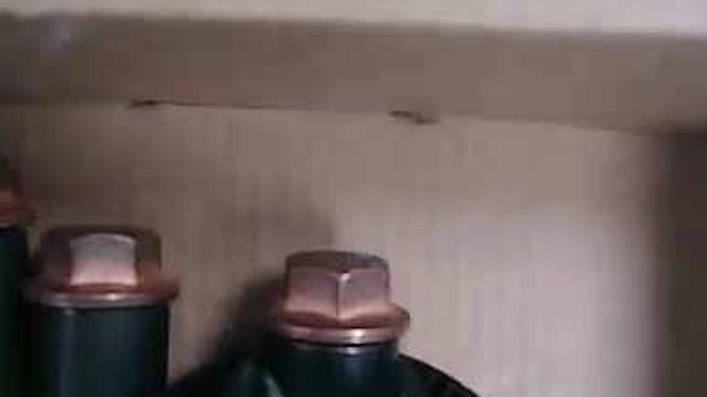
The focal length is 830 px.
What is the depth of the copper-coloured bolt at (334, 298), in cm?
11.6
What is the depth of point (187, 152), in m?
0.132
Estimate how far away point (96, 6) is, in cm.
8.6
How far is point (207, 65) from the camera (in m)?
0.106
